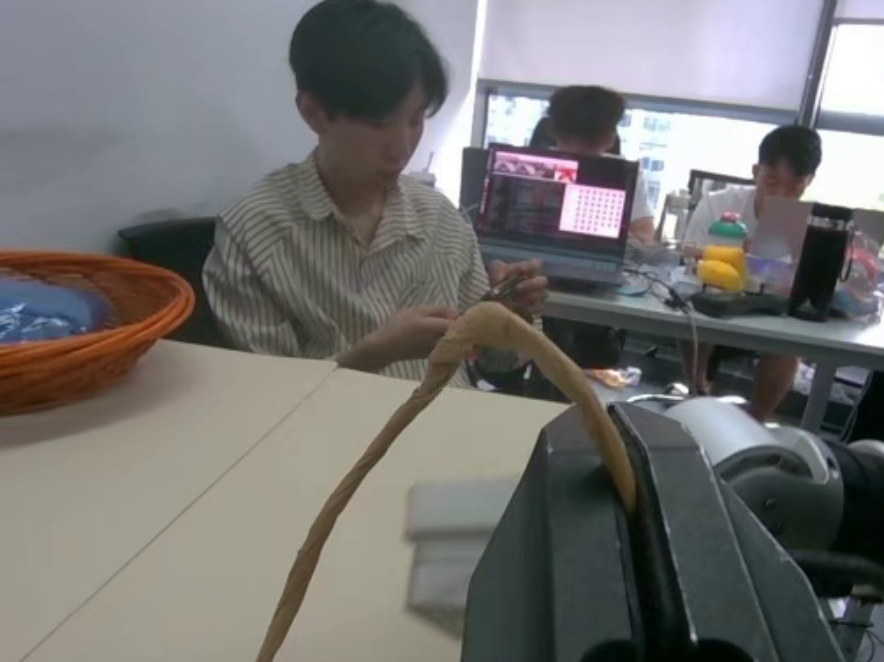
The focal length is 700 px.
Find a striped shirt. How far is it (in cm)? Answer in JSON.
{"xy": [293, 284], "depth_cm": 96.3}
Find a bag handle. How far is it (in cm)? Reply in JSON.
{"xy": [513, 331], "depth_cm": 8.9}
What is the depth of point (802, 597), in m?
0.063
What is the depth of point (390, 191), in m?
1.004
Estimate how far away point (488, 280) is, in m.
1.102
